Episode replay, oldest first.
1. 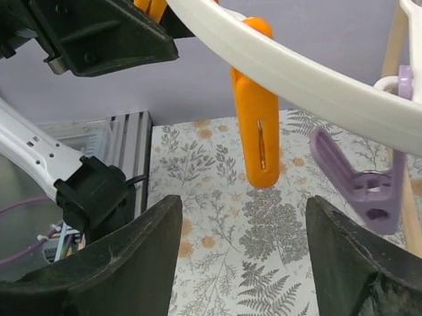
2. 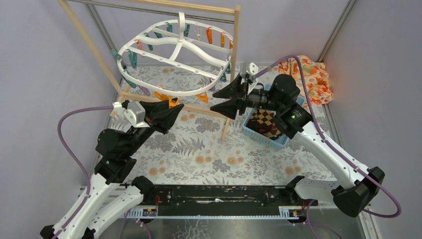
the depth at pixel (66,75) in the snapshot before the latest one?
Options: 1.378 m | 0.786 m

0.786 m

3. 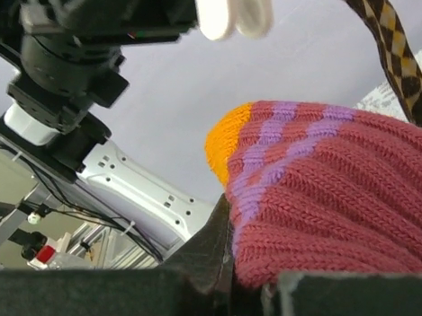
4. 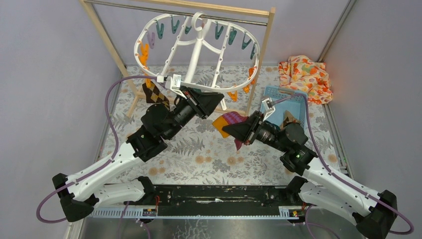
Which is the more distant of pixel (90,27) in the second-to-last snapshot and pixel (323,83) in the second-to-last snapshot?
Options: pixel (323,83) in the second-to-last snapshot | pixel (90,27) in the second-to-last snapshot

pixel (323,83) in the second-to-last snapshot

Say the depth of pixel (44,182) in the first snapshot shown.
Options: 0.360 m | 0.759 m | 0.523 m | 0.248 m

0.523 m

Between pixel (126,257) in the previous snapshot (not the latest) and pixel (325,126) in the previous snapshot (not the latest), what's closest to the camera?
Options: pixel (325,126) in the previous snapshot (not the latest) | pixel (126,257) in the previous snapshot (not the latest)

pixel (325,126) in the previous snapshot (not the latest)

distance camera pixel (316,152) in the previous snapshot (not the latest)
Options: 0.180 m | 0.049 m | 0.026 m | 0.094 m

0.094 m

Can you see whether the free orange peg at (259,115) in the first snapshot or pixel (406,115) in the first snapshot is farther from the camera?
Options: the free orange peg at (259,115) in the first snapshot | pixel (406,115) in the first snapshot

the free orange peg at (259,115) in the first snapshot

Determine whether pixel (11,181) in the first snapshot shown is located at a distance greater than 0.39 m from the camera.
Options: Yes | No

Yes

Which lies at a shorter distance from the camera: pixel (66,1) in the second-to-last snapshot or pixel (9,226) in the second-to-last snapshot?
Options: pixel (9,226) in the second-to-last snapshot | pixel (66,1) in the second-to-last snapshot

pixel (66,1) in the second-to-last snapshot

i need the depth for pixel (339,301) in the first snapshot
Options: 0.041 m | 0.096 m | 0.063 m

0.096 m

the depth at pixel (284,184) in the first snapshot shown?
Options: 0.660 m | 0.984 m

0.660 m

